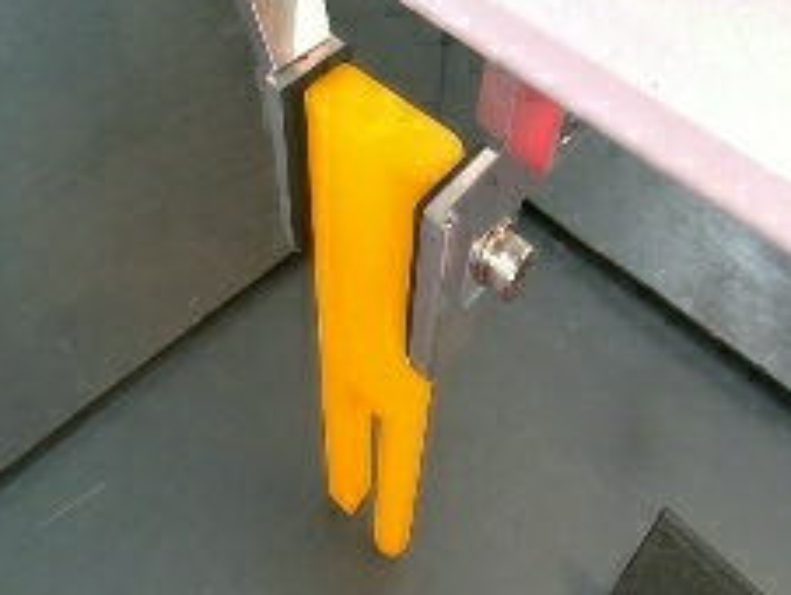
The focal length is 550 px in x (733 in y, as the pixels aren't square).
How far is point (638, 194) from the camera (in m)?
0.311
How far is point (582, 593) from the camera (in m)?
0.229
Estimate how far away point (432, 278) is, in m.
0.111
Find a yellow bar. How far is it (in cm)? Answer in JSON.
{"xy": [376, 155], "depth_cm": 12.0}
